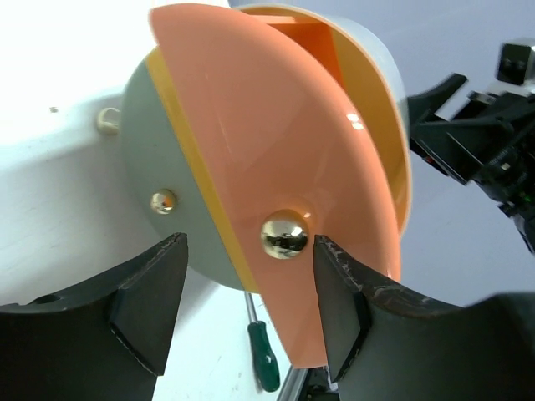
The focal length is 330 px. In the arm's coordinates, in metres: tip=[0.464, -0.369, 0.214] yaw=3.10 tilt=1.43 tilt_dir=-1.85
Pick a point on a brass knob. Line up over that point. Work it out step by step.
Brass knob: at (285, 230)
Spot straight below the gripper: (31, 276)
Error right in the picture: about 0.006 m
Error up in the picture: about 0.004 m
Picture right, in the arm's axes = (cos(yaw), sin(yaw)) = (cos(3.10), sin(3.10)) = (-0.999, 0.042)
Picture up, in the arm's axes = (-sin(yaw), cos(yaw)) = (-0.042, -0.999)
Move = error right * picture right + error up * picture up = 0.006 * (-0.999, 0.042) + 0.004 * (-0.042, -0.999) = (-0.006, -0.004) m
New position = tip + move = (0.464, -0.369) + (-0.006, -0.004) = (0.458, -0.373) m
Length of the move = sqrt((-0.006)^2 + (-0.004)^2) = 0.007 m
Lined up to begin with (within 0.02 m)? 0.007 < 0.02, so yes
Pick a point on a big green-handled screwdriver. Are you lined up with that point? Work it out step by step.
Big green-handled screwdriver: at (264, 361)
Spot straight below the gripper: (31, 276)
Error right in the picture: about 0.321 m
Error up in the picture: about -0.065 m
Picture right, in the arm's axes = (cos(yaw), sin(yaw)) = (cos(3.10), sin(3.10)) = (-0.999, 0.042)
Picture up, in the arm's axes = (-sin(yaw), cos(yaw)) = (-0.042, -0.999)
Move = error right * picture right + error up * picture up = 0.321 * (-0.999, 0.042) + (-0.065) * (-0.042, -0.999) = (-0.318, 0.078) m
New position = tip + move = (0.464, -0.369) + (-0.318, 0.078) = (0.146, -0.291) m
Length of the move = sqrt((-0.318)^2 + 0.078^2) = 0.327 m
Lined up (within 0.02 m)? 0.327 >= 0.02, so no
